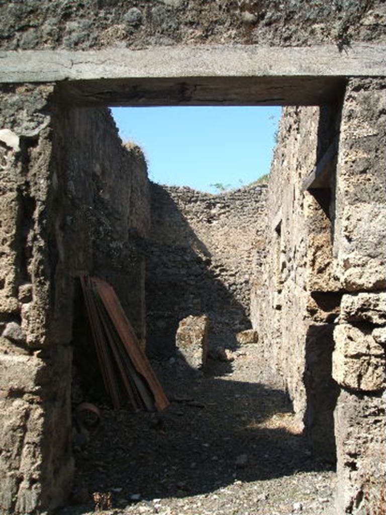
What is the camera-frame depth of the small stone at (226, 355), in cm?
1105.5
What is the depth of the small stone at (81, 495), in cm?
402.3
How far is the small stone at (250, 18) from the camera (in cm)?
376.0
